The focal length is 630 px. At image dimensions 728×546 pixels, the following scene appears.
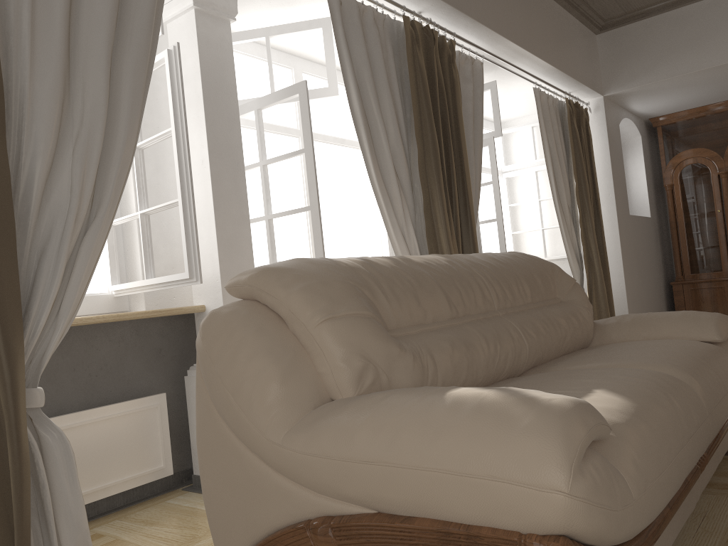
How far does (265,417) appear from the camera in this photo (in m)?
1.44

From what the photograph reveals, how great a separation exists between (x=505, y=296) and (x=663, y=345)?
1.95 feet

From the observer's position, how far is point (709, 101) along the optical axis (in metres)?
6.22

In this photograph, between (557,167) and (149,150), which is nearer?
(149,150)

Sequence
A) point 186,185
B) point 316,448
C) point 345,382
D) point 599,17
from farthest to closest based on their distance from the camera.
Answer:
point 599,17
point 186,185
point 345,382
point 316,448

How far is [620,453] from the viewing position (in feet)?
4.13

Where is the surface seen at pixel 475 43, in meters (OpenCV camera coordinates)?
(0.72, -1.48, 4.06)

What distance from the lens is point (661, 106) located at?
6218mm

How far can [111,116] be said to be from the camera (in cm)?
201

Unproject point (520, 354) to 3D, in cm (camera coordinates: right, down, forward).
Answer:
(52, 27, 210)

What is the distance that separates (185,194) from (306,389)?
46.3 inches

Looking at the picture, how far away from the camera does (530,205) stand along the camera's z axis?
6.08m

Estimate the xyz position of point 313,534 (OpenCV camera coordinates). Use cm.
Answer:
(-11, 55, 132)

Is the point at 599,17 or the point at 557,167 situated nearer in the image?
the point at 557,167

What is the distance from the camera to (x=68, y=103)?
1892mm

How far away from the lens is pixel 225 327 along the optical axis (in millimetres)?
1600

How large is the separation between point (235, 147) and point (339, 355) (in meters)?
1.63

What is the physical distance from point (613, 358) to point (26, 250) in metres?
1.84

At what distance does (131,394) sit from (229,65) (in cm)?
152

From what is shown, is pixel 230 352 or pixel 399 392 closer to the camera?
pixel 399 392

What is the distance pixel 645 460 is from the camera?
4.28ft

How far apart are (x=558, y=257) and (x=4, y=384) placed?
5.05 m

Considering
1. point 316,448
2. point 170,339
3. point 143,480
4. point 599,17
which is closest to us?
point 316,448
